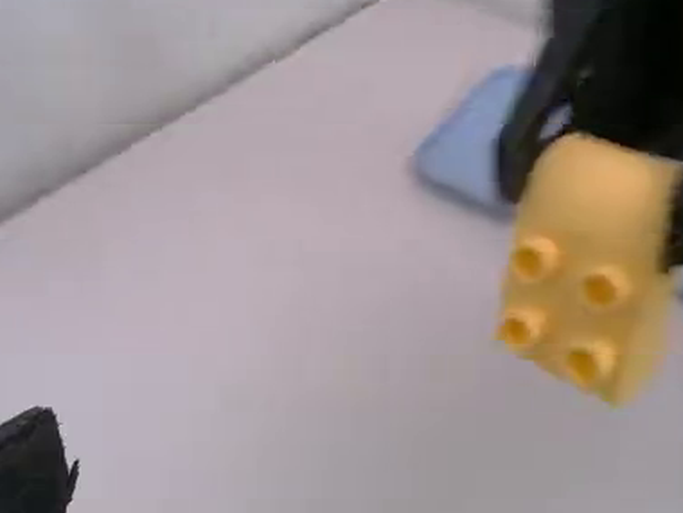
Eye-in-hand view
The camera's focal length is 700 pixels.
length of the yellow block:
4.7 centimetres
the yellow block span across:
3.1 centimetres
